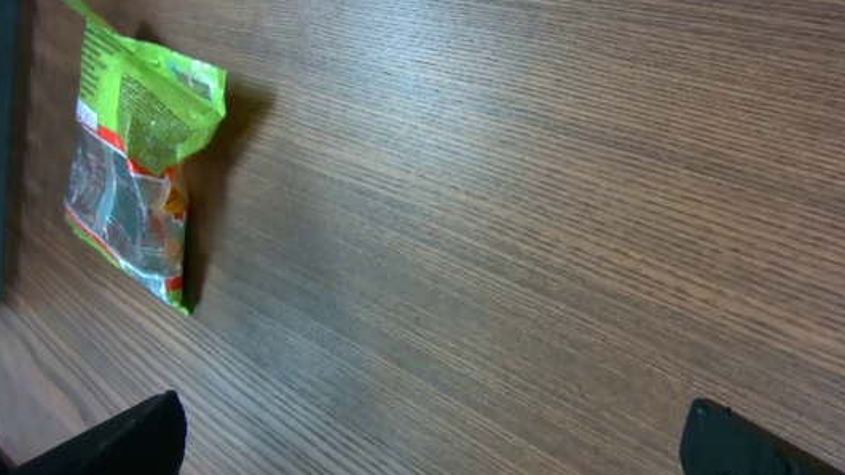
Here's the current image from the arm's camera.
Operator: fingertips to the green packet under 60 cm?
Robot: yes
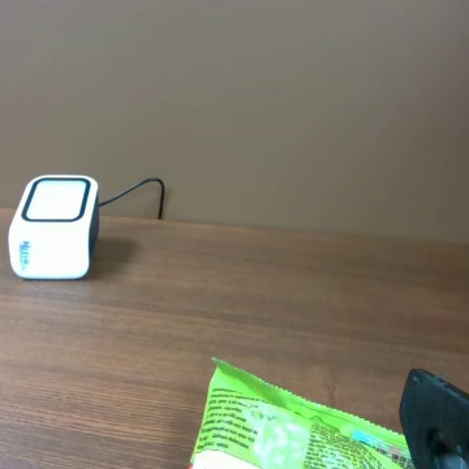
Operator: fingertips to the small white scanner under 20 cm?
Robot: no
